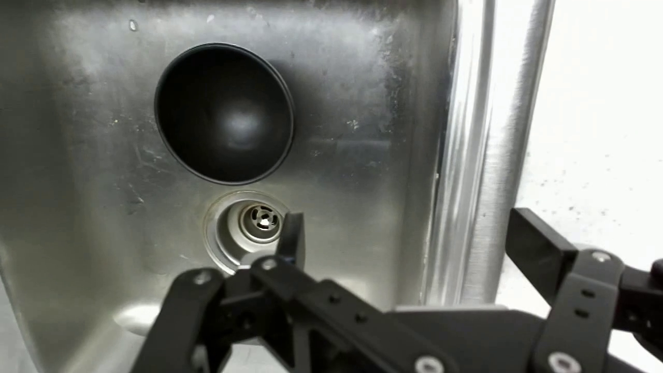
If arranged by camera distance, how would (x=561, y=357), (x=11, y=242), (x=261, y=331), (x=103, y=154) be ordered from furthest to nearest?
(x=103, y=154), (x=11, y=242), (x=261, y=331), (x=561, y=357)

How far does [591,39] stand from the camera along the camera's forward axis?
0.749 feet

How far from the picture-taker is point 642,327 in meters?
0.113

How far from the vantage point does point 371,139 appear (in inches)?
14.38

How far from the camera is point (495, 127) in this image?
0.792ft

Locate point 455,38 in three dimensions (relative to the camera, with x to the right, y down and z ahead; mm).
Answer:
(74, -91, 232)

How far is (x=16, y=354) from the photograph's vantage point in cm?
33.3

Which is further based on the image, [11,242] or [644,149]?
[11,242]

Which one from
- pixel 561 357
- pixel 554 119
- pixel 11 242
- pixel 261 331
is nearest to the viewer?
pixel 561 357

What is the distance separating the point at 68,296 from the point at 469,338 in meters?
0.425

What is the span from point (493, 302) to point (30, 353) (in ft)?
1.298

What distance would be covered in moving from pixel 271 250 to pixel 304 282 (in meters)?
0.361

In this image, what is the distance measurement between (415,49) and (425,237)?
155 millimetres

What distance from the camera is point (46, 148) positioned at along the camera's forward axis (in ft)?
1.158

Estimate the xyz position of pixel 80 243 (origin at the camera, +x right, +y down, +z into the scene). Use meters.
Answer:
(-0.266, 0.059, 0.398)

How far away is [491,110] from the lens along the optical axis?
0.238 meters

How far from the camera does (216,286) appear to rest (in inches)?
4.14

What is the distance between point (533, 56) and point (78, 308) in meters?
0.468

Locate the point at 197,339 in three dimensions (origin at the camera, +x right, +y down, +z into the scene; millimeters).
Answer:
(-31, 34, 86)

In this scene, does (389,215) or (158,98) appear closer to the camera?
(158,98)

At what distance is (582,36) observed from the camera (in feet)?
0.748

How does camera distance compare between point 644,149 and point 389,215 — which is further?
point 389,215

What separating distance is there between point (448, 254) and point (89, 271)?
376 mm
